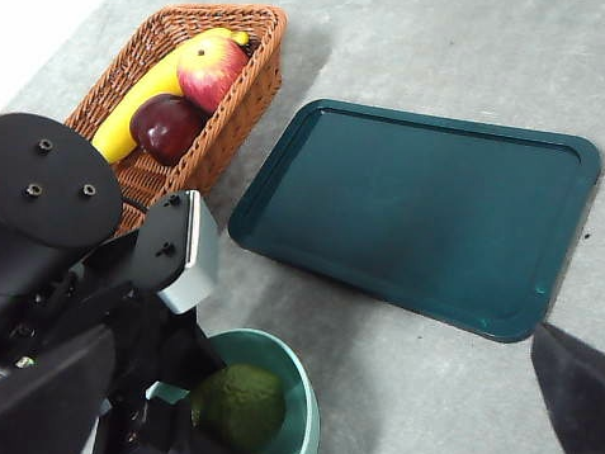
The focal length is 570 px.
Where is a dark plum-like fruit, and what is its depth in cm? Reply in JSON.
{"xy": [162, 127], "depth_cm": 51.4}
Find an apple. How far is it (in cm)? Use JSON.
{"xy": [212, 71], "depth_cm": 52.2}
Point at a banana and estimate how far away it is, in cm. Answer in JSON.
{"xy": [154, 93], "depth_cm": 57.0}
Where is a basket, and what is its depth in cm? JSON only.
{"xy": [230, 112], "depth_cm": 49.6}
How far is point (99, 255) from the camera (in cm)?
28.5
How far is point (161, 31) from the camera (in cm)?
64.1
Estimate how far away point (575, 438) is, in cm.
10.4
